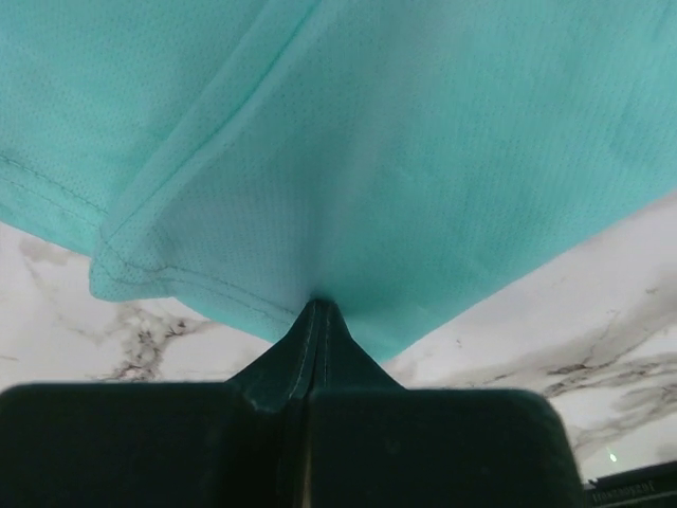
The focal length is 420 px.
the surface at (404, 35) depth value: 3.7 inches.
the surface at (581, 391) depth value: 6.9 inches.
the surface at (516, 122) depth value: 4.1 inches.
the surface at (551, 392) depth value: 6.9 inches.
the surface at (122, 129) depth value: 4.5 inches.
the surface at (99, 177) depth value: 4.9 inches.
